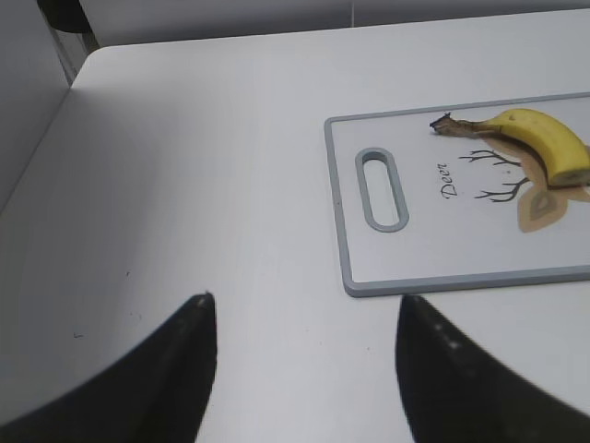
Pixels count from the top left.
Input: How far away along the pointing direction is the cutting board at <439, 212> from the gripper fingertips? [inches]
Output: About 11.5 inches along the axis.
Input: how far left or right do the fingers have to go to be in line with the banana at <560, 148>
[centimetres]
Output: Around 23.9 centimetres to the right.
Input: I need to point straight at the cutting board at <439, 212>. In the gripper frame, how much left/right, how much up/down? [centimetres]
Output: It's 12.7 centimetres to the right and 7.9 centimetres down.
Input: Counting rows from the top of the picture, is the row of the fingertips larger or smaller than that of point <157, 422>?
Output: The row number is smaller for the fingertips.
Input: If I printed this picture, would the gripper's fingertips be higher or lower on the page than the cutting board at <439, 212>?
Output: In the picture, the gripper's fingertips appear lower than the cutting board at <439, 212>.
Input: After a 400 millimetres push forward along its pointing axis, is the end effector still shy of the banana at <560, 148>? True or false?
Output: False.
